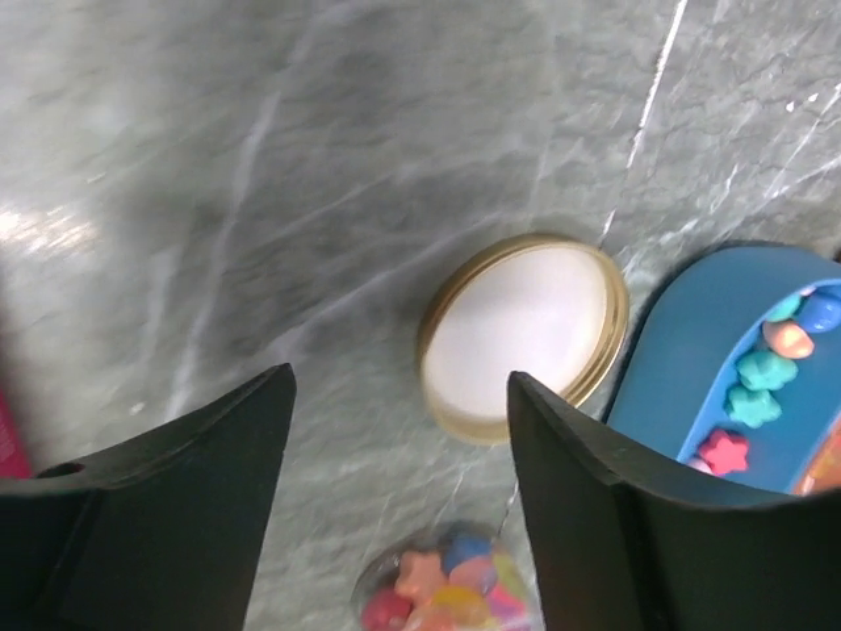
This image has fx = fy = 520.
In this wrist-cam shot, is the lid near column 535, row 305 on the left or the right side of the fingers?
Right
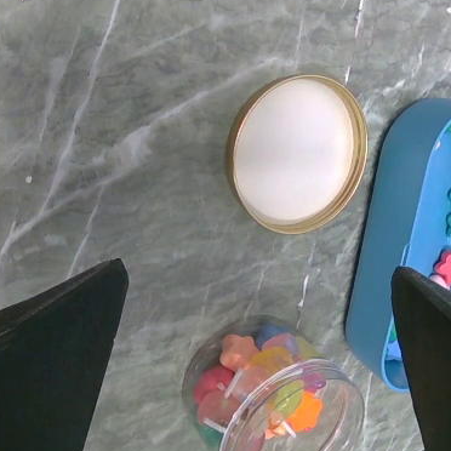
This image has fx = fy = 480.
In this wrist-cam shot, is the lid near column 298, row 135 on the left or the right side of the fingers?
Right
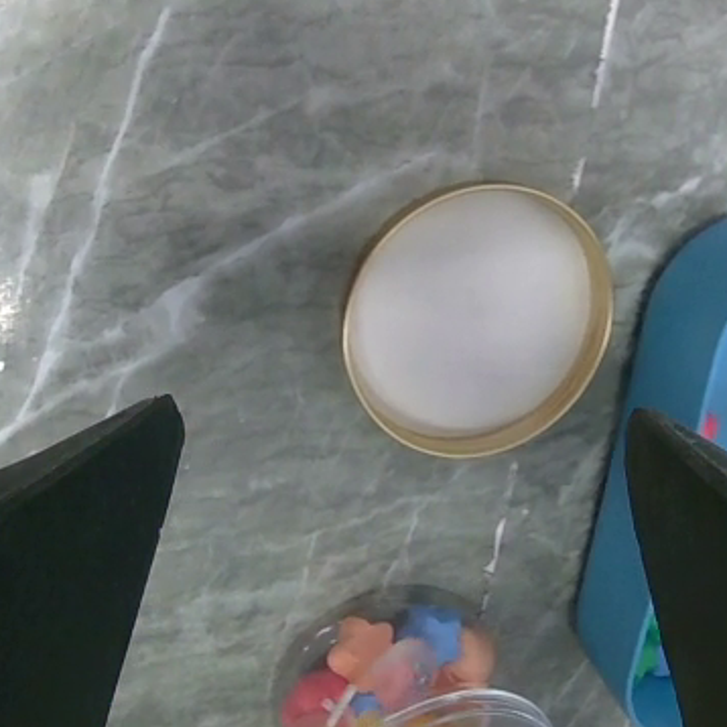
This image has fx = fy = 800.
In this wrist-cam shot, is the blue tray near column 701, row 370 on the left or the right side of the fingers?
Right
